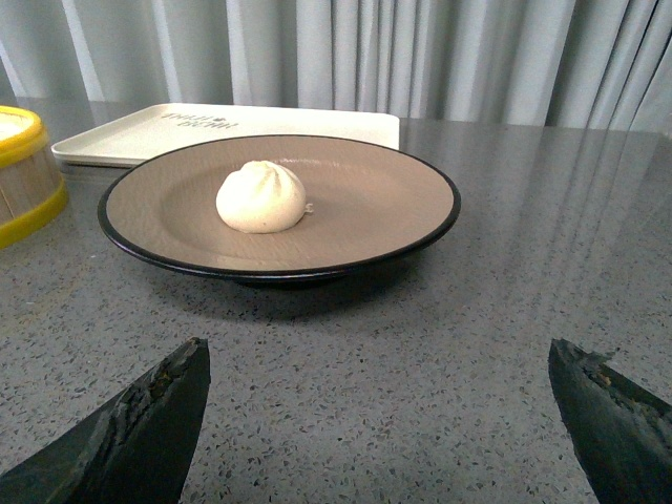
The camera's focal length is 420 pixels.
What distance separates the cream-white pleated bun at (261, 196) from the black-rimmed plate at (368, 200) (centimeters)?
~8.9 centimeters
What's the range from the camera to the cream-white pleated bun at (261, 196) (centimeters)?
~25.1 centimeters
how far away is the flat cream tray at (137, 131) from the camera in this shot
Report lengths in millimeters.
~579 millimeters
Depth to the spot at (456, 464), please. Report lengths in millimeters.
~158 millimeters
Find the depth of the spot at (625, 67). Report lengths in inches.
~23.3 inches
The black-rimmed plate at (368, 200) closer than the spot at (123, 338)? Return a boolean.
false
